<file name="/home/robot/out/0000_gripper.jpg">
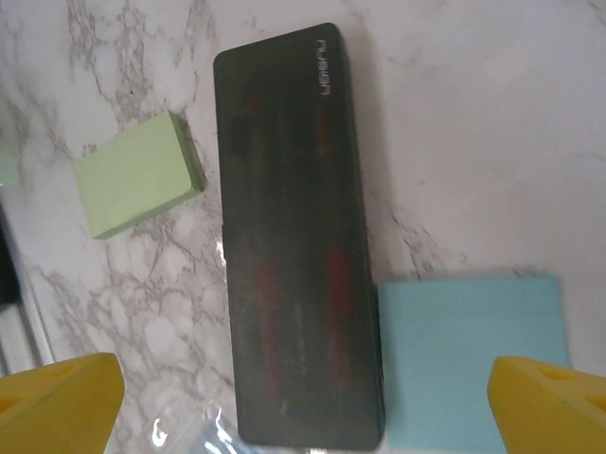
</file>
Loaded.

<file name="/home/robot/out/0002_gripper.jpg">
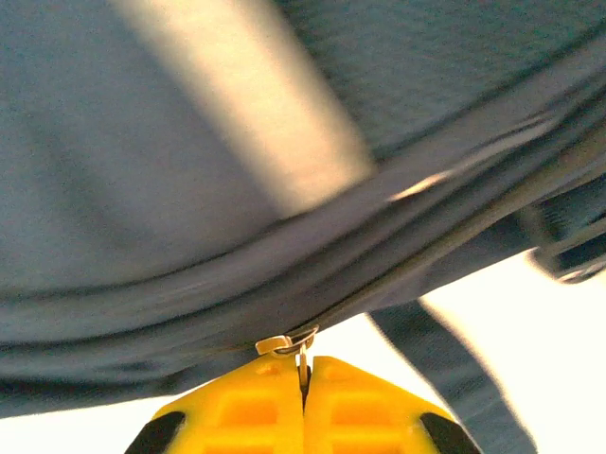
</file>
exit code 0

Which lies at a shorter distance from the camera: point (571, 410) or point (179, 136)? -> Point (179, 136).
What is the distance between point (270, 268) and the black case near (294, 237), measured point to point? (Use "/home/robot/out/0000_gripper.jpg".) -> Somewhere around 0.7 inches.
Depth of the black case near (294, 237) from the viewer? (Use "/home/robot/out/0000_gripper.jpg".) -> I'd estimate 6.9 inches.
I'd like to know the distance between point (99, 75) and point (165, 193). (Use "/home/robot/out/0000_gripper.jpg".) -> Best guess: 4.1 inches.
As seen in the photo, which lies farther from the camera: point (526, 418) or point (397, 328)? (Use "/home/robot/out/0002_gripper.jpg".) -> Looks like point (526, 418).
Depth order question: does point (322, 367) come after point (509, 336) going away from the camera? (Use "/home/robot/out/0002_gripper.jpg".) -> No
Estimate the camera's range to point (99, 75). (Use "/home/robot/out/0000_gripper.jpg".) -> The camera is 9.7 inches from point (99, 75).
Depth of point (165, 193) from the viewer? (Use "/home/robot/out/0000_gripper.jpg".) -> 8.4 inches or so.
